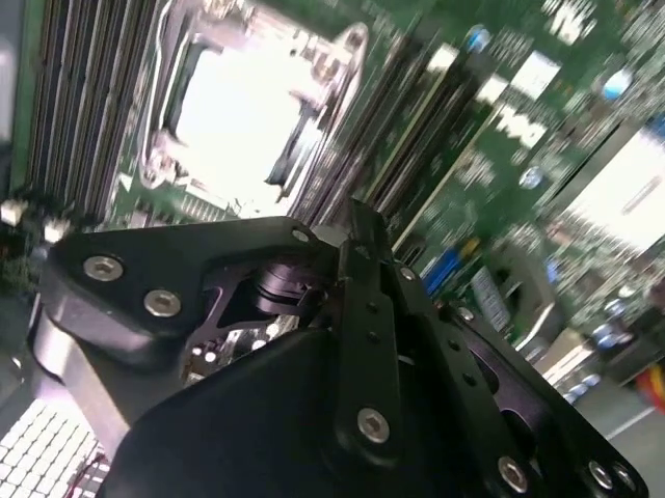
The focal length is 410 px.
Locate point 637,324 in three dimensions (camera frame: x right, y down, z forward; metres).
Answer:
(0.156, 0.040, 0.207)

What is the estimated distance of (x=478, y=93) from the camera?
0.474 ft

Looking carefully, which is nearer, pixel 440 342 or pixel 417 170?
pixel 440 342

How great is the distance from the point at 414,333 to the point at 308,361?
0.117 ft

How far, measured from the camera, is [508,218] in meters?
0.187

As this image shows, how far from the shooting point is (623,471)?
8.5 cm

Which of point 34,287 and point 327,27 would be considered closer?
point 327,27

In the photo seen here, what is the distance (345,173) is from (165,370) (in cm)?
12.6

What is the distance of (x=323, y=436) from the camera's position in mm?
65

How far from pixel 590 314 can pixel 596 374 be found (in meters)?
0.039

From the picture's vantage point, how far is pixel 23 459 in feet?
0.599

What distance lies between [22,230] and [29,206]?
32 millimetres

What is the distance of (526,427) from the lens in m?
0.100

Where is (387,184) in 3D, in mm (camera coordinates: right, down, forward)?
(25, -27, 182)

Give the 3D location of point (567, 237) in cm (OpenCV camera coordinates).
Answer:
(10.9, -0.4, 18.8)

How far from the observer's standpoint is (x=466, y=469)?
6.7 cm

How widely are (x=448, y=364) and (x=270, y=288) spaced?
0.169ft

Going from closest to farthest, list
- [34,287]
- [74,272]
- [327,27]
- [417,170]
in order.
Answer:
[74,272]
[327,27]
[417,170]
[34,287]

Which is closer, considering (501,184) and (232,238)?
(232,238)

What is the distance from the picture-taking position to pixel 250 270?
0.350 feet

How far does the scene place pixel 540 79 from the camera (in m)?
0.156

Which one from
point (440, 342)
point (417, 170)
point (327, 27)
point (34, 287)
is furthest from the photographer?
point (34, 287)

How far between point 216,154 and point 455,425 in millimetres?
143
